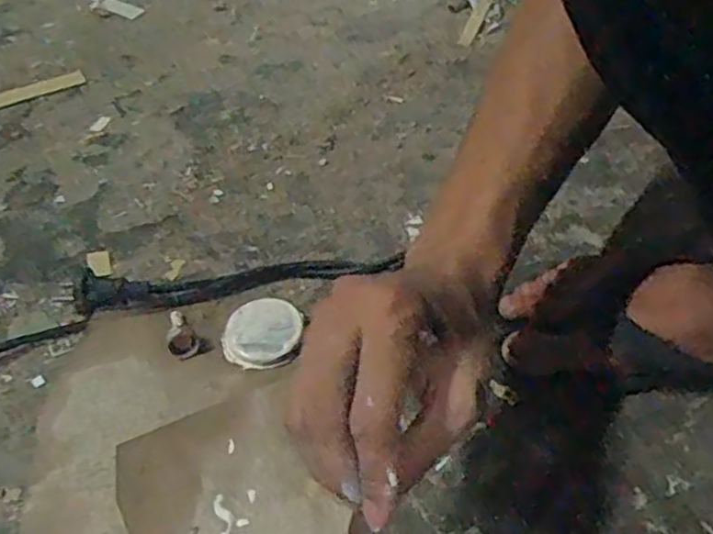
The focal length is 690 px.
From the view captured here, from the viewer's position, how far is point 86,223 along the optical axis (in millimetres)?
552

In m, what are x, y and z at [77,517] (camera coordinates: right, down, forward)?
(-0.164, 0.148, 0.397)

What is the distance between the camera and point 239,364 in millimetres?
471

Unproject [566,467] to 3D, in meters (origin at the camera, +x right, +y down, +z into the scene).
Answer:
(0.128, 0.123, 0.427)

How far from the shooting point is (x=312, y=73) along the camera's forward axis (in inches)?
27.43

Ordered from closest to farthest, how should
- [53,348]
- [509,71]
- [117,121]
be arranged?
[509,71]
[53,348]
[117,121]

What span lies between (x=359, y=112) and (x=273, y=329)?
0.892ft

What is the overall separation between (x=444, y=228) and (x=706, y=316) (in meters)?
0.196

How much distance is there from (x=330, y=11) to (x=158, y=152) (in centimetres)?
29.1

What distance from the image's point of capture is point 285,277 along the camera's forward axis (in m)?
0.528

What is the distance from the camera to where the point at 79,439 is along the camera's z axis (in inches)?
17.00

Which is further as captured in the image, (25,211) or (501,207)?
(25,211)

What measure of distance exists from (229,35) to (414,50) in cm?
20.2

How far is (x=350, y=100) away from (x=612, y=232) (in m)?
0.276

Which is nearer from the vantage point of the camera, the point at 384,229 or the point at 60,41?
the point at 384,229

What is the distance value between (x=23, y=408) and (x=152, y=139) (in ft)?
0.901

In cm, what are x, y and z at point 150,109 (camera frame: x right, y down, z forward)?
(-19.7, -15.1, 64.7)

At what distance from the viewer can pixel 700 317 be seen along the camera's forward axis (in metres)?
0.428

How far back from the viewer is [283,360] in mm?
469

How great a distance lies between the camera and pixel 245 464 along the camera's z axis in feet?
1.376

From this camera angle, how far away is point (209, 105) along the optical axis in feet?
2.142

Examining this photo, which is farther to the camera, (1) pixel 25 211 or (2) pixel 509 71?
(1) pixel 25 211

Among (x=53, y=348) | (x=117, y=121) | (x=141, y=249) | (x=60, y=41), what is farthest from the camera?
(x=60, y=41)
